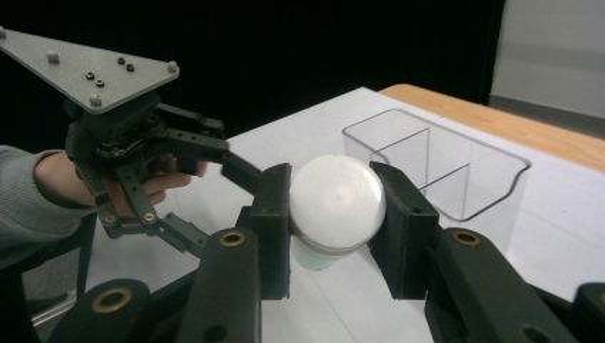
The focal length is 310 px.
At what distance from the camera does the surface at (x=144, y=210) appear? (Unit: cm) Number only.
19.7
Pick the nearer of the surface at (x=320, y=240) and the surface at (x=330, y=46).
surface at (x=320, y=240)
Measure how much further back the surface at (x=23, y=115) is relative to the surface at (x=450, y=193). (Unit: cm) Number only.
50.4
